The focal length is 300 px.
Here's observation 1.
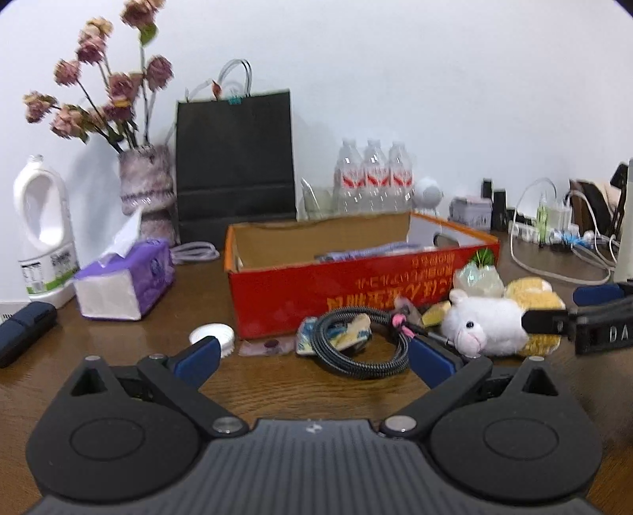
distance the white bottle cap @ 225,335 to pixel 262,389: 6.9 cm.
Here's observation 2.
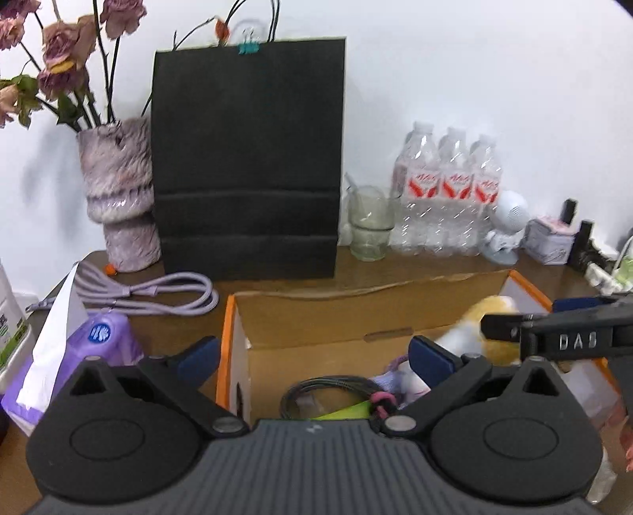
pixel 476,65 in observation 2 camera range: 37.4 cm.
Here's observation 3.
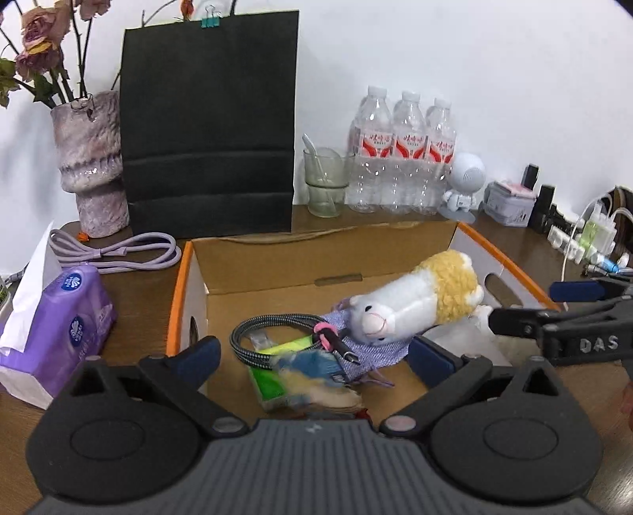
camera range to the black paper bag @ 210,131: 35.2 cm.
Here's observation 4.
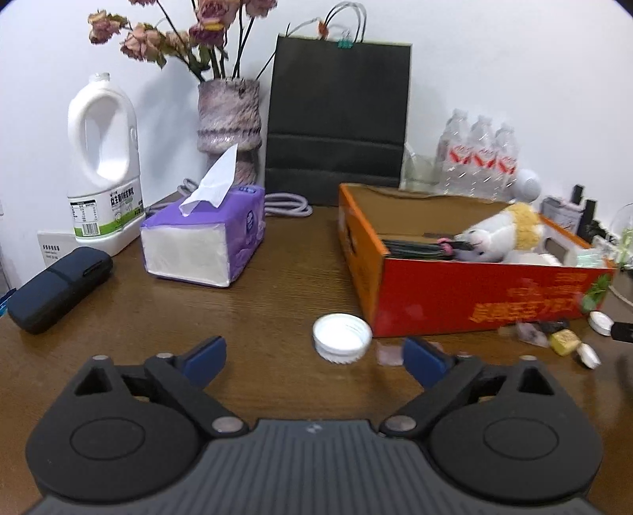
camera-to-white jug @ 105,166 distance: 30.4 cm.
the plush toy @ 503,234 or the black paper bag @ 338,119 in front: The plush toy.
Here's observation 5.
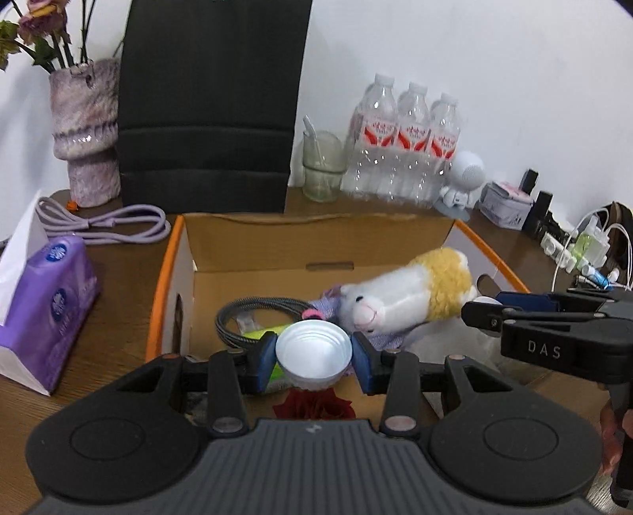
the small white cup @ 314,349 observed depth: 13.1 cm.
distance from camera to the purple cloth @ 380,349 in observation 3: 24.2 cm.
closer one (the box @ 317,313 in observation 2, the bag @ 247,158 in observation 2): The box.
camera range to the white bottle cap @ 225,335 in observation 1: 25.6 cm.
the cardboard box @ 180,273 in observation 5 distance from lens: 23.4 cm.
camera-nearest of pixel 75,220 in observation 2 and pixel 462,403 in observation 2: Pixel 462,403 in observation 2.
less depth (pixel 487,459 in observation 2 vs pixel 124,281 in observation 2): Pixel 487,459 in observation 2.
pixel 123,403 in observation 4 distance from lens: 5.7 cm.
